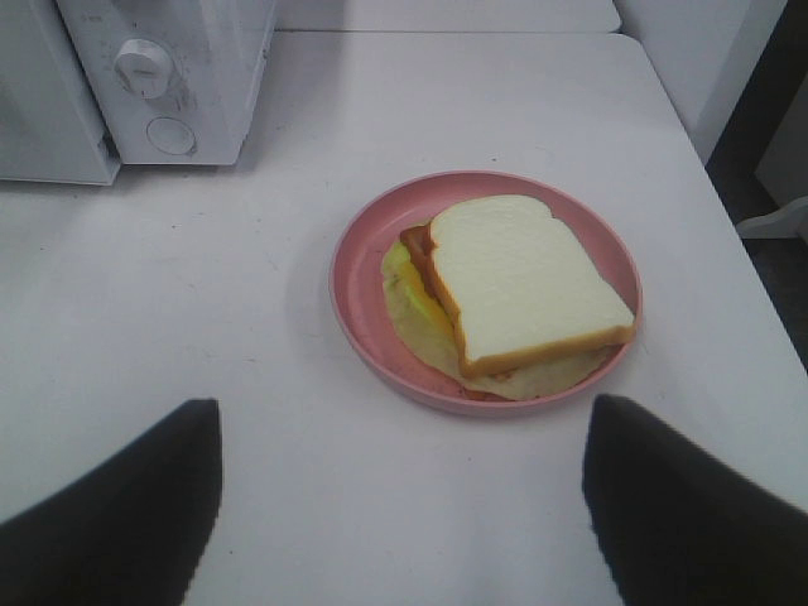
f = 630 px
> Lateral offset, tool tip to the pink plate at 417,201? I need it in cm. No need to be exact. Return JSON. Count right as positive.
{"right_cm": 2}
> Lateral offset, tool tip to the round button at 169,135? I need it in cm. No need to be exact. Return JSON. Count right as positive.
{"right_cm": -17}
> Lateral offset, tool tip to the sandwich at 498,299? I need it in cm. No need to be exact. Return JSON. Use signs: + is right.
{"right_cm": 6}
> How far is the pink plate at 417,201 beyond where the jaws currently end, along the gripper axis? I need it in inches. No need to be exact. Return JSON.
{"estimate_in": 15}
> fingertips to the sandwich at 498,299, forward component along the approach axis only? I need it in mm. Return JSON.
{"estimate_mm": 255}
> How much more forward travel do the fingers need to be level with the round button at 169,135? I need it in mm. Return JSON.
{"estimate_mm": 405}
